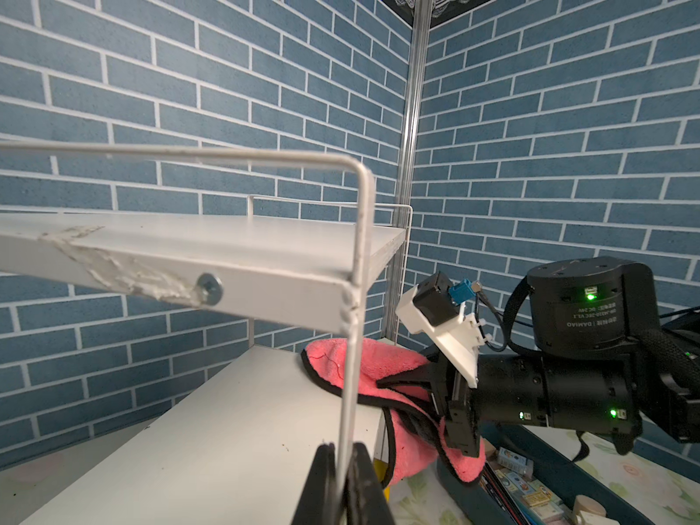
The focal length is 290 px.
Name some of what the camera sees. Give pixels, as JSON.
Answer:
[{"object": "cloth", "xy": [367, 368]}]

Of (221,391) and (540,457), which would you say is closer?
(221,391)

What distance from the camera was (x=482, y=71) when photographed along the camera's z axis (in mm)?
748

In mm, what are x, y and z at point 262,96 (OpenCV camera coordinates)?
(-171, -298, 580)

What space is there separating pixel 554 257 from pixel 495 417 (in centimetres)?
54.5

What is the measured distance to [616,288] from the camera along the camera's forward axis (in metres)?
0.192

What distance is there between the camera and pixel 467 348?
0.805 feet

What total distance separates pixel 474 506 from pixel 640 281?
0.323 m

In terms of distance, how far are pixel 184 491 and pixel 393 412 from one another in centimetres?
18.4

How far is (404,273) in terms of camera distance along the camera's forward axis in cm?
90.5

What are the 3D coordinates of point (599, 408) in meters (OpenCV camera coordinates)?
(0.177, 0.097, 0.208)

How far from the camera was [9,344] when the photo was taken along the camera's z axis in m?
0.384

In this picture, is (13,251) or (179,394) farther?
(179,394)

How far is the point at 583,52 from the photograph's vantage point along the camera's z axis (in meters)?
0.613

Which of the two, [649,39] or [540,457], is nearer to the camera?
[540,457]

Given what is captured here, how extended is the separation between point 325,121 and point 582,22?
53.2cm

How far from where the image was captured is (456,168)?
31.71 inches

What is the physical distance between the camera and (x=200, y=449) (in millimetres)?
221
